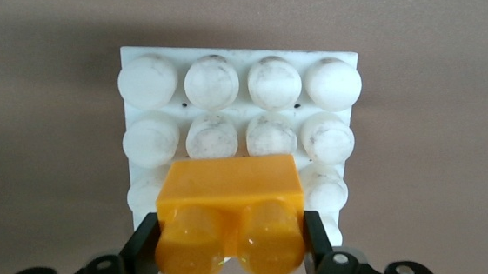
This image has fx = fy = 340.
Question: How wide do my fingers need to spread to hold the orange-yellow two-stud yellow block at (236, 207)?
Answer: I'd put it at 60 mm.

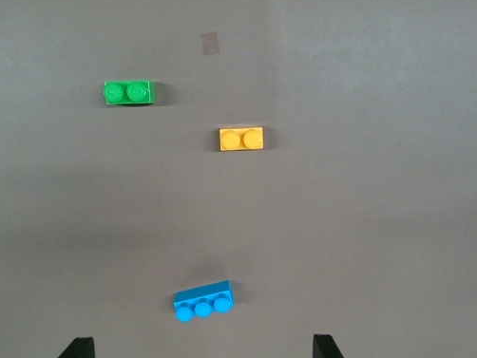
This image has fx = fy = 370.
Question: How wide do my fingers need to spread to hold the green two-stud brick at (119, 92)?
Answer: I'd put it at 33 mm.

